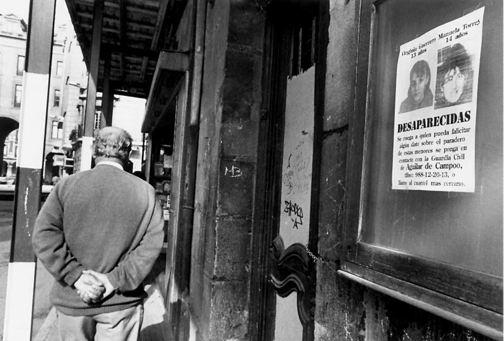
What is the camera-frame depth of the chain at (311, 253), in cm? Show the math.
Edge pixels: (304, 245), (316, 261)
Real size across the line of sight ≈ 12.8 cm
Apparent size = √((316 − 304)² + (261 − 245)²) = 20 px
Focal length ≈ 380 px
Depth = focal length × real size ÷ apparent size = 380 × 12.8 ÷ 20 = 243.2 cm
